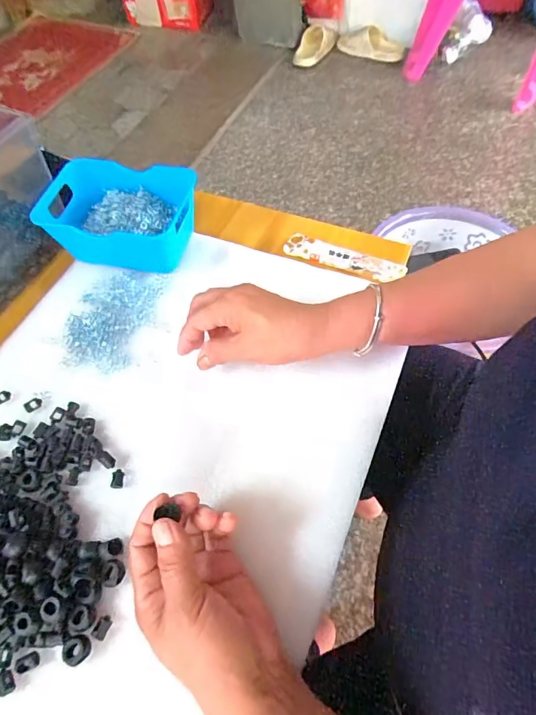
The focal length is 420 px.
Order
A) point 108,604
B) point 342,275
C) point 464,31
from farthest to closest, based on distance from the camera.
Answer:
point 464,31
point 342,275
point 108,604

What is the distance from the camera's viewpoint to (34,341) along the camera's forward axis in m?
0.420

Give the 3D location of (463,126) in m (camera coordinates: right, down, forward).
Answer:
(0.623, -0.738, 1.344)

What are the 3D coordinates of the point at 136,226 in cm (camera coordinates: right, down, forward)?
(-13.8, -13.8, 44.4)

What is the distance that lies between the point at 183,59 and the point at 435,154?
851 mm

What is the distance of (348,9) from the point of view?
1.541 m

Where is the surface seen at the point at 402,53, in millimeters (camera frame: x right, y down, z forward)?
(492, -1115, 1542)

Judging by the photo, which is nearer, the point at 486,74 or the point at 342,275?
the point at 342,275

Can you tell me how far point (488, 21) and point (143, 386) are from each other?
1783mm

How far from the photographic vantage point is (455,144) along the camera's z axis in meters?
1.303

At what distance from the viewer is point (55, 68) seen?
1537 mm

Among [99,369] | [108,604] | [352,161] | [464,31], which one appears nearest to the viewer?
[108,604]

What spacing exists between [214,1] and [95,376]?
1.797m

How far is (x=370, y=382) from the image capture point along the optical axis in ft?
1.257

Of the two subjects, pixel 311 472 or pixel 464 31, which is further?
pixel 464 31

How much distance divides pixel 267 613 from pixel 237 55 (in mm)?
1636

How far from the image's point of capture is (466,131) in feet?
4.386

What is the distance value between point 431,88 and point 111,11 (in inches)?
51.51

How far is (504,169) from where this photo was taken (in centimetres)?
127.6

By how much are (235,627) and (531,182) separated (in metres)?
1.435

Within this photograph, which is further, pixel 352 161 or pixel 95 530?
pixel 352 161

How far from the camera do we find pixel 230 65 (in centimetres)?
141.0

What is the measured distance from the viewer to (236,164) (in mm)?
1193
